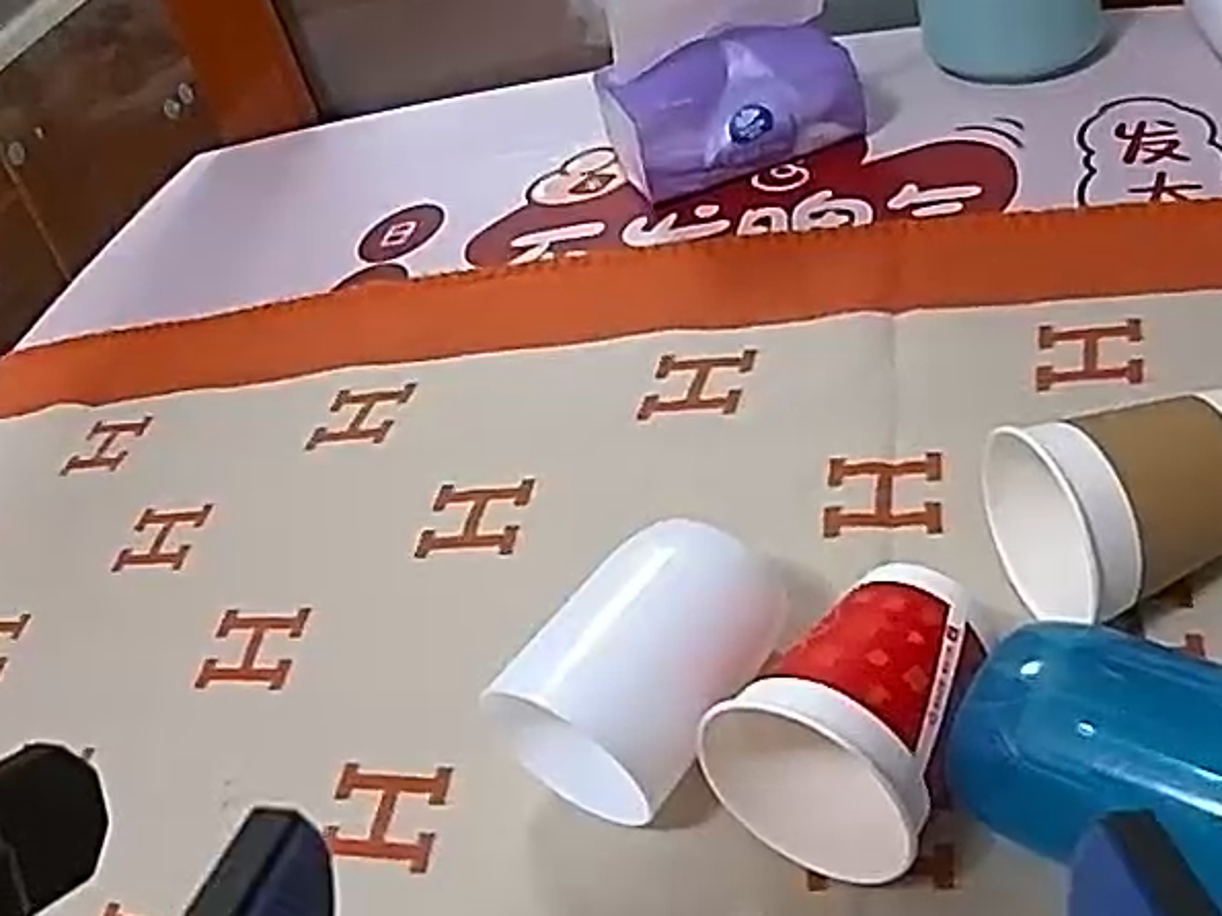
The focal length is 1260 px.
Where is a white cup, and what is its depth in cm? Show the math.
Position in the image: (629, 668)
Endpoints: (546, 787), (734, 535)
Apparent size = √((734 − 546)² + (787 − 535)²) = 314 px
Real size ≈ 10.5 cm
Distance from the camera = focal length × real size / apparent size = 1260 × 10.5 / 314 = 42.1 cm
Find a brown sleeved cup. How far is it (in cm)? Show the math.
Position in the image: (1128, 500)
Endpoints: (1116, 409), (1153, 599)
Apparent size = √((1153 − 1116)² + (599 − 409)²) = 194 px
Real size ≈ 6.3 cm
Distance from the camera = focal length × real size / apparent size = 1260 × 6.3 / 194 = 40.9 cm
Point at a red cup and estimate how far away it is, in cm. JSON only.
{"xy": [849, 726], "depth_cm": 33.0}
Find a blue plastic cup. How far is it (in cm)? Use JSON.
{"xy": [1151, 765], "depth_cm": 31.2}
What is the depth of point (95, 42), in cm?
100.1
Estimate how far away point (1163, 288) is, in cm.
54.2
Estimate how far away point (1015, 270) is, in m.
0.576
